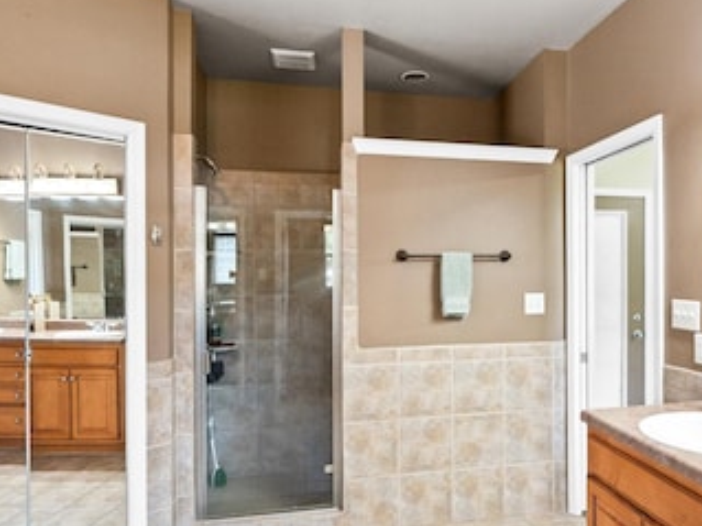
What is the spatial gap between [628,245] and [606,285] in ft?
1.19

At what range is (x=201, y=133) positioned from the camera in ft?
12.2

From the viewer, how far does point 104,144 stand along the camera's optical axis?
273 cm

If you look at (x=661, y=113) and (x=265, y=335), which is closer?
(x=661, y=113)

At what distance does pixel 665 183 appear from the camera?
2.23m

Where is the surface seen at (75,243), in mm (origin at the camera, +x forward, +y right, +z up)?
(2637, -1125, 79)

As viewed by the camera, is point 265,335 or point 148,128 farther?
point 265,335

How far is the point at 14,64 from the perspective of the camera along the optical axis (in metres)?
2.48

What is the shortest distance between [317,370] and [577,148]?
1.96 metres

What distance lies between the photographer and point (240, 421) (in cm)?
346

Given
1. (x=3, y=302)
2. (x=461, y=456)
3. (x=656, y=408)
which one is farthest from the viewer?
(x=461, y=456)

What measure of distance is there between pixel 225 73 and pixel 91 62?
1308 millimetres

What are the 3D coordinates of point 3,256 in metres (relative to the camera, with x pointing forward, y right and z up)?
(2.49, -1.32, 0.02)

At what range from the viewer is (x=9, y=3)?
2487mm

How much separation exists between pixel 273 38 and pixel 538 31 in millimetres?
1453

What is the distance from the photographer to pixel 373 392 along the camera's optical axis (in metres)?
3.12

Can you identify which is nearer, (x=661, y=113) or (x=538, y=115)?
(x=661, y=113)

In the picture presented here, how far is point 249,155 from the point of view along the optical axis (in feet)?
13.1

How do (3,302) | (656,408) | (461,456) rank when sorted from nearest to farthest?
(656,408)
(3,302)
(461,456)

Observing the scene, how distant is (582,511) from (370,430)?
4.34 feet

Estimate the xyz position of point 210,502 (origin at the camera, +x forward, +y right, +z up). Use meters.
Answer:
(3.20, -0.72, -1.29)

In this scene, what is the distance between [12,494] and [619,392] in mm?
3672

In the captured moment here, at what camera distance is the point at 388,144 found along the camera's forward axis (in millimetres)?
3114
